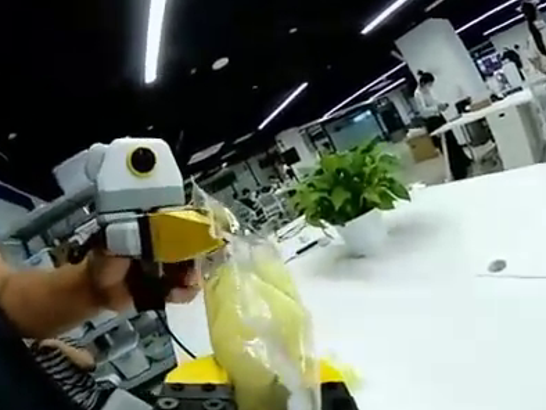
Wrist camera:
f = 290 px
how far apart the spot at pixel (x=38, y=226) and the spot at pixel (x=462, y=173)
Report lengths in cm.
about 471 cm
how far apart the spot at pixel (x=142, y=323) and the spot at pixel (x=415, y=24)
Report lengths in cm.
about 620 cm
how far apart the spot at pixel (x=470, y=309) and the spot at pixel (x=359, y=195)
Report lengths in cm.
about 45 cm
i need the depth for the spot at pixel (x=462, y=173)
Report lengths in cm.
about 315 cm
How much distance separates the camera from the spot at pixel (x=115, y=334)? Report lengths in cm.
about 275 cm
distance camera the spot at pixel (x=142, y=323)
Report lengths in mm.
about 2952 mm
